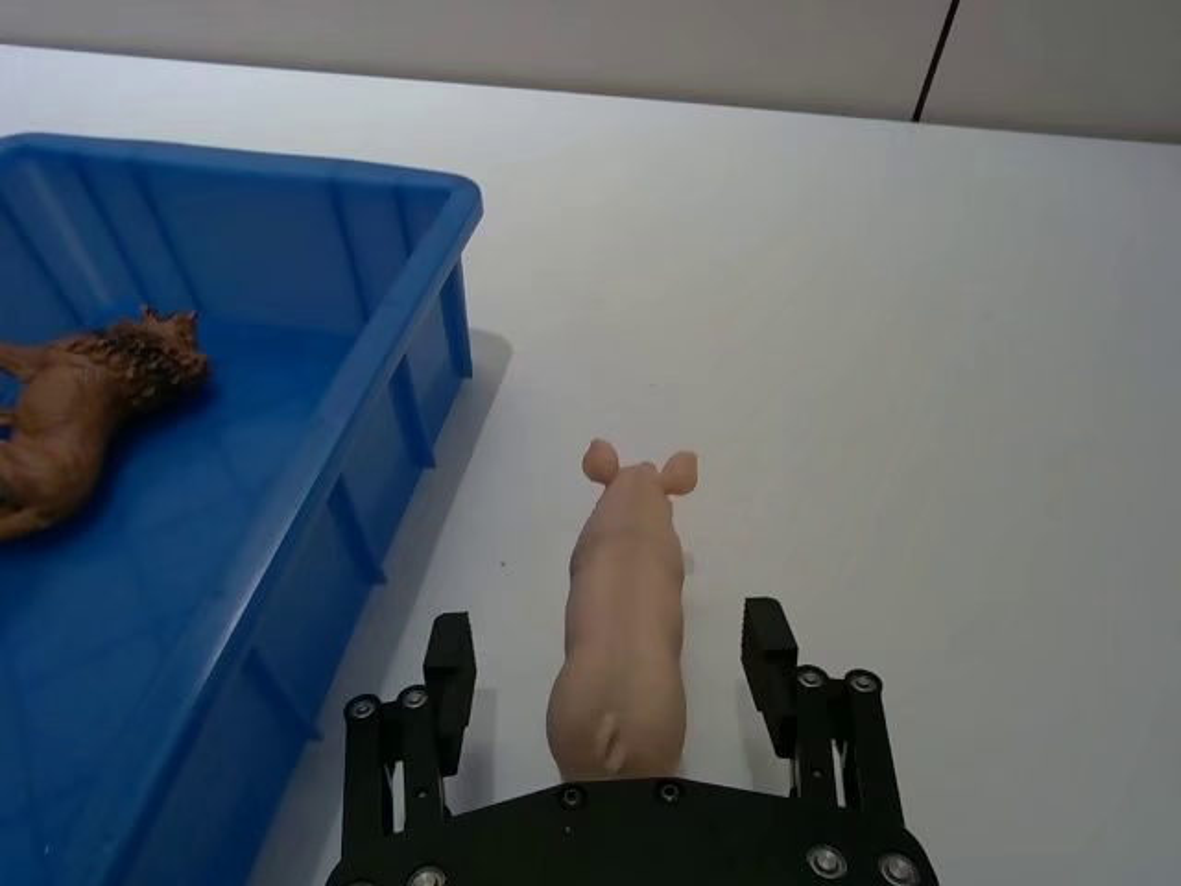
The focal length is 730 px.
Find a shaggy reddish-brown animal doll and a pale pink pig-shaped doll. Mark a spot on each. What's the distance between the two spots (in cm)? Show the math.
Shaggy reddish-brown animal doll: at (85, 397), depth: about 23.1 cm
Pale pink pig-shaped doll: at (630, 556), depth: about 17.3 cm
Offset in the image plane: about 17.6 cm
Depth offset = 23.1 - 17.3 = 5.8 cm
Straight-line distance = sqrt(offset in the image plane^2 + depth offset^2) = sqrt(17.6^2 + 5.8^2) = 18.5 cm
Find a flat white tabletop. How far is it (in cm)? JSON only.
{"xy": [886, 335], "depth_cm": 30.8}
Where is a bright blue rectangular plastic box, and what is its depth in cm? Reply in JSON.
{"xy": [381, 460], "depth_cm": 20.9}
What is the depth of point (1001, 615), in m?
0.22
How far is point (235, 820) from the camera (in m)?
0.15
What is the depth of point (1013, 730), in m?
0.19
